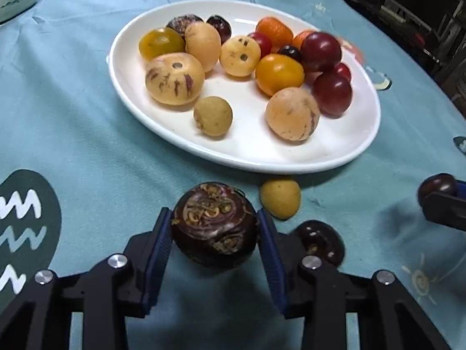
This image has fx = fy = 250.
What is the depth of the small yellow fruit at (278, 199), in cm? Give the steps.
Actual span ~ 2.6 cm
Edge pixels: (260, 199), (301, 199)
Apparent span = 301 - 260 = 41 px
Distance = focal length * actual span / apparent span = 250 * 2.6 / 41 = 15.9 cm
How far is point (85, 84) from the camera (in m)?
0.21
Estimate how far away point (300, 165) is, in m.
0.14
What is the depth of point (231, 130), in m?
0.19
